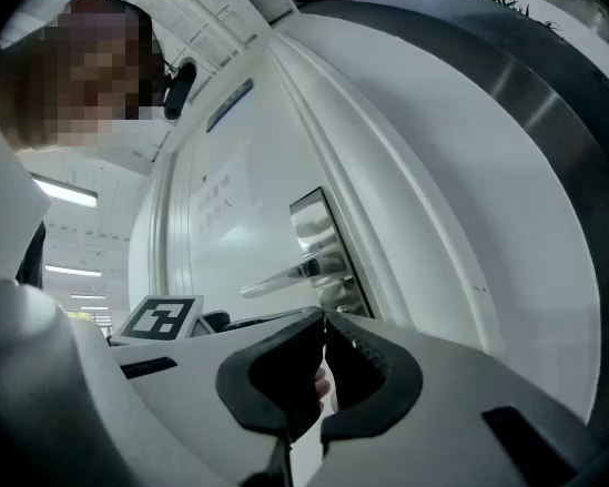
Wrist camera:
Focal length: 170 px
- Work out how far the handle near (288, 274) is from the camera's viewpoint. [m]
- ~0.203 m
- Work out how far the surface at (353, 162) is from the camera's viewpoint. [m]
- ~0.203 m
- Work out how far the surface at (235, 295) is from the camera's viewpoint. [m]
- ~0.357 m
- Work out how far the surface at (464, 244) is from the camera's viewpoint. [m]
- ~0.116 m
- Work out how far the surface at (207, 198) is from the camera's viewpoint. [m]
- ~0.484 m
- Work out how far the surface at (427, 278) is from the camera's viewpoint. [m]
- ~0.142 m
